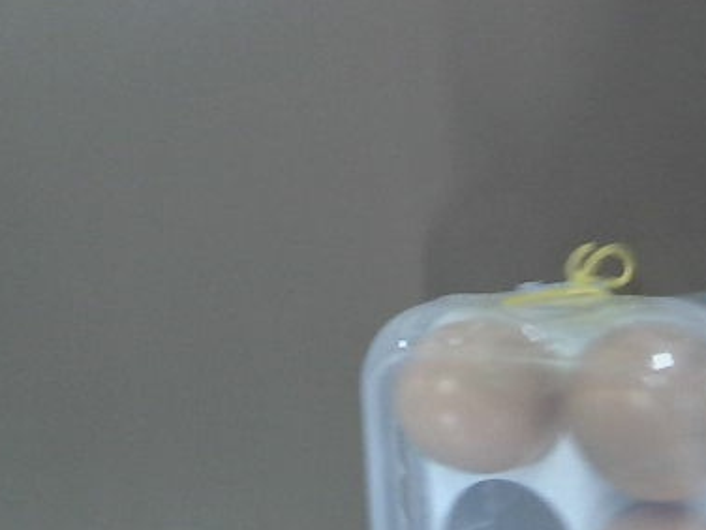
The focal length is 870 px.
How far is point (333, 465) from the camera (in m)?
0.315
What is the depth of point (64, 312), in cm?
40.2
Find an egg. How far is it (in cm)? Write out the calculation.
Pixel: (477, 386)
Edge pixels: (470, 470), (485, 320)
Apparent size = sqrt((485 - 470)^2 + (470 - 320)^2) = 151 px
Physical size: about 4.0 cm
Depth = focal length * physical size / apparent size = 870 * 4.0 / 151 = 23.0 cm
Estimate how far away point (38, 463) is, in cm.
41.7
